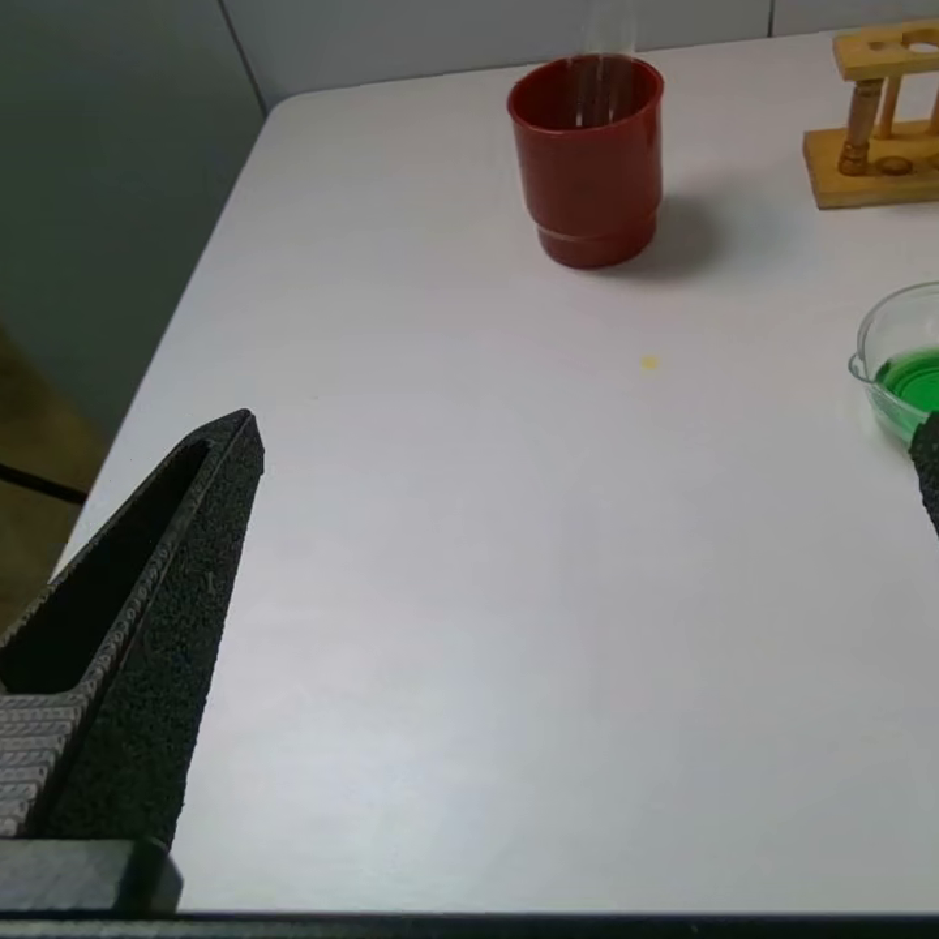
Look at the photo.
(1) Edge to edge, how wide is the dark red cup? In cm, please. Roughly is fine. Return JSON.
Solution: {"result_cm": 7}
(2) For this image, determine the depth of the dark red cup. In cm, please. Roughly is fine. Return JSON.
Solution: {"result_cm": 43}
